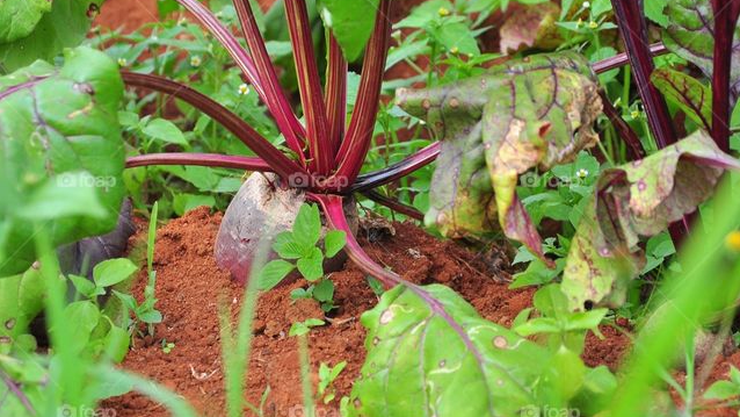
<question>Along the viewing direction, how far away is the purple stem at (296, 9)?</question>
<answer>91.8 cm</answer>
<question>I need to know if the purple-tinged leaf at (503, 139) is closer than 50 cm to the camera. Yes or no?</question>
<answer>No</answer>
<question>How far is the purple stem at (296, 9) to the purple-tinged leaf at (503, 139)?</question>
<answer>17.4 cm</answer>
